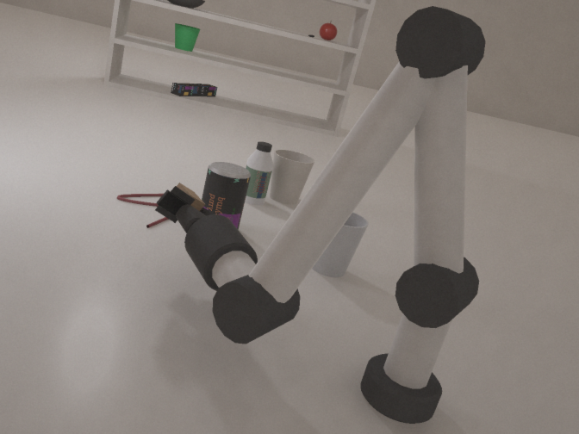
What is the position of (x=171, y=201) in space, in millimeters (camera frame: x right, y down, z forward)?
(-150, -19, 723)

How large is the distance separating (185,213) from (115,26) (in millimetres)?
1397

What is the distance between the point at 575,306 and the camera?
1080 millimetres

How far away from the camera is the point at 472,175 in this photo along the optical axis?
201.2 centimetres

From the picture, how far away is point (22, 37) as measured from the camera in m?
2.518

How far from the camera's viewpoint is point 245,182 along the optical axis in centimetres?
96.0

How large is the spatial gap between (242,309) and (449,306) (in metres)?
0.204

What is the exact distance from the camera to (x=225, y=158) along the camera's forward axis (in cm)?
144.9

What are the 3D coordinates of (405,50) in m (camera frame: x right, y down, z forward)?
(0.111, -0.160, 0.558)

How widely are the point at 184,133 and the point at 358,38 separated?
0.768 metres

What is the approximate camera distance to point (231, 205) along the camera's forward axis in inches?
37.84

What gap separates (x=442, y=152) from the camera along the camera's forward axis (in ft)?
1.859

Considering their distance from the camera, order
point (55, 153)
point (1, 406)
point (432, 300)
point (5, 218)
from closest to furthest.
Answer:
point (1, 406), point (432, 300), point (5, 218), point (55, 153)

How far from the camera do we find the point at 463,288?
23.02 inches

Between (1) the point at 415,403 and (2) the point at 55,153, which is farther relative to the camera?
(2) the point at 55,153

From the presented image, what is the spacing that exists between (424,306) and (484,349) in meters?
0.298

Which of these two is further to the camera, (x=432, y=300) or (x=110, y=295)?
(x=110, y=295)
